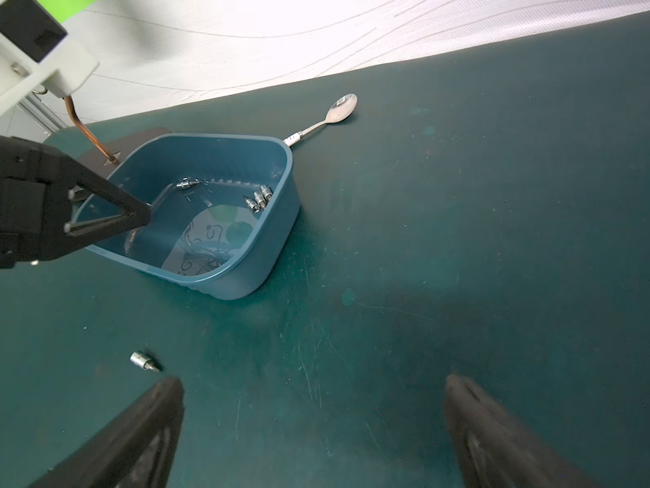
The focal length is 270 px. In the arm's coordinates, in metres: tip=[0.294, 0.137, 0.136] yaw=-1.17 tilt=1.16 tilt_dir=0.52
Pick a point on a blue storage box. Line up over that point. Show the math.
Blue storage box: at (209, 246)
Where the gripper would land: (351, 437)
Gap right in the picture ≈ -0.148 m
Gap up in the picture ≈ 0.174 m
Picture right, in the arm's axes = (cos(yaw), sin(yaw)) = (cos(-1.17), sin(-1.17)) = (0.390, -0.921)
Picture up, in the arm's axes = (-sin(yaw), cos(yaw)) = (0.921, 0.390)
Move = gap right * picture right + gap up * picture up = -0.148 * (0.390, -0.921) + 0.174 * (0.921, 0.390) = (0.103, 0.204) m
Target = tip + move = (0.294, 0.137) + (0.103, 0.204) = (0.397, 0.341) m
Distance to move = sqrt(0.103^2 + 0.204^2) = 0.229 m
Lined up to begin with (within 0.02 m)? 0.229 >= 0.02, so no
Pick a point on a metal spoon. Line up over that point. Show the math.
Metal spoon: at (345, 104)
Where the gripper would land: (351, 437)
Gap right in the picture ≈ 0.030 m (as if seen from straight overhead; perspective puts the point's pixel left of the landing spot)
Gap up in the picture ≈ 0.371 m
Picture right, in the arm's axes = (cos(yaw), sin(yaw)) = (cos(-1.17), sin(-1.17)) = (0.390, -0.921)
Picture up, in the arm's axes = (-sin(yaw), cos(yaw)) = (0.921, 0.390)
Move = gap right * picture right + gap up * picture up = 0.030 * (0.390, -0.921) + 0.371 * (0.921, 0.390) = (0.353, 0.117) m
Target = tip + move = (0.294, 0.137) + (0.353, 0.117) = (0.647, 0.254) m
Distance to move = sqrt(0.353^2 + 0.117^2) = 0.372 m
Lined up to begin with (within 0.02 m)? 0.372 >= 0.02, so no
